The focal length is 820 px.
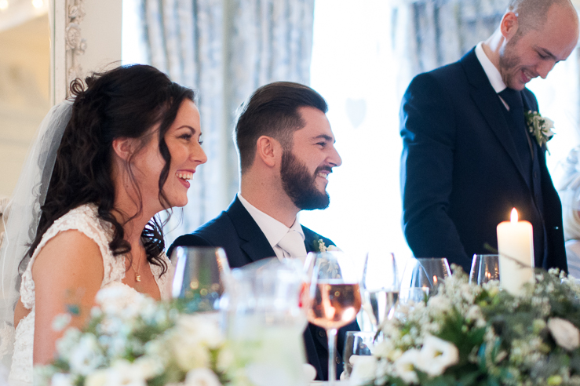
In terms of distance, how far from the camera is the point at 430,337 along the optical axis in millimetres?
1123

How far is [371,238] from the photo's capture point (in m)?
5.68

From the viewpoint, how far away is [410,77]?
5.73m

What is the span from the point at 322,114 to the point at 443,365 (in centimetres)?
187

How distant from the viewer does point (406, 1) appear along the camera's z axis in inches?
224

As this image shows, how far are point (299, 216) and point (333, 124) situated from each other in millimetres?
732

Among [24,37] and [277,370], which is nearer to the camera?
[277,370]

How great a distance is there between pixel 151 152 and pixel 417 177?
0.95 metres

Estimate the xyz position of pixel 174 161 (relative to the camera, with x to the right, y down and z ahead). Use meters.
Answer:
(-0.31, -0.08, 2.19)

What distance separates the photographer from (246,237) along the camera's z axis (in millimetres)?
2519

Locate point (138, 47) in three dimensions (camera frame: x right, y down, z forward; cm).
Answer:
(-80, -77, 433)

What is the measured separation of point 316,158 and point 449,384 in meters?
1.77

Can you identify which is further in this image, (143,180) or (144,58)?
(144,58)

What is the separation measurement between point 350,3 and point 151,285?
3.83 metres

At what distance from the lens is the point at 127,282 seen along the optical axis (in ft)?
7.02

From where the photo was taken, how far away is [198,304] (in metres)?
1.04

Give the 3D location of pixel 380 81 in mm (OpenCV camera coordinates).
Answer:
(636, -783, 5775)

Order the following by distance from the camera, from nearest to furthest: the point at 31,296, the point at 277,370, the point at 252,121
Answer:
the point at 277,370 < the point at 31,296 < the point at 252,121

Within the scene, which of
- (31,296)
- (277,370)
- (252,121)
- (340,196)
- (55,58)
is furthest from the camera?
(340,196)

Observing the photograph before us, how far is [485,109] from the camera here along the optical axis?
9.41 feet

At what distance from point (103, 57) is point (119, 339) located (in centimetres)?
283

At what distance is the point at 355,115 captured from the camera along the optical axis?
564 centimetres

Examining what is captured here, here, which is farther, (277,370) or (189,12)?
(189,12)
